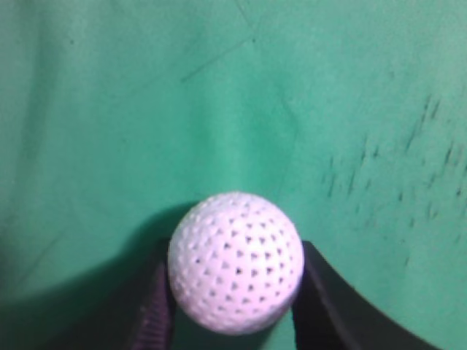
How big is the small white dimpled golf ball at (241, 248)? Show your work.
Physical span ≈ 3.9 cm
Opposite edges: (203, 326), (266, 200)
Span in the image = √((266 − 203)² + (326 − 200)²) = 141 px
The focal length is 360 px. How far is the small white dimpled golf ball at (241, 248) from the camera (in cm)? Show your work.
Distance from the camera = focal length × physical span ÷ span in the image = 360 × 3.9 ÷ 141 = 10.0 cm
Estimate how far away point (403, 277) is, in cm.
12.9
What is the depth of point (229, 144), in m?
0.128
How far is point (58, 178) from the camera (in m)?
0.131
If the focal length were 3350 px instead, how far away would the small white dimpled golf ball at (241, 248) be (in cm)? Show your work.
Distance from the camera = focal length × physical span ÷ span in the image = 3350 × 3.9 ÷ 141 = 92.7 cm
